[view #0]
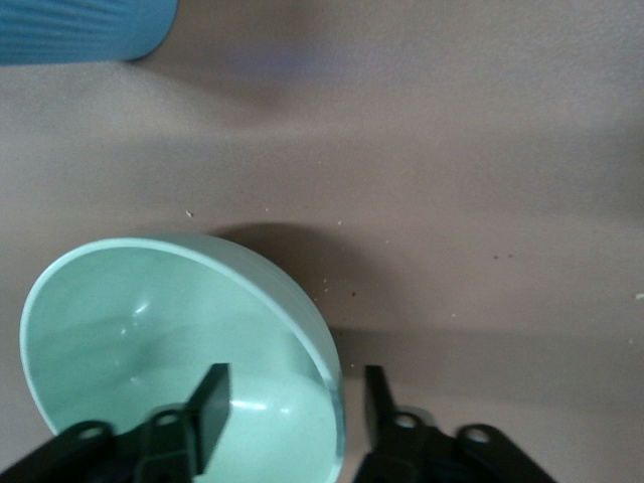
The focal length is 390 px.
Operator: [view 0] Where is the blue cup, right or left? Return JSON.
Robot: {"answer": "left"}
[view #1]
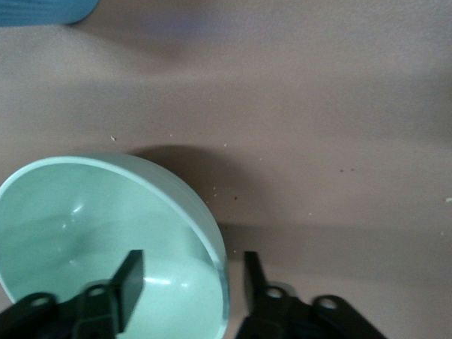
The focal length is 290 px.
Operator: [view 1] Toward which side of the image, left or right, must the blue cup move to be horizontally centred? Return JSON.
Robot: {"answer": "right"}
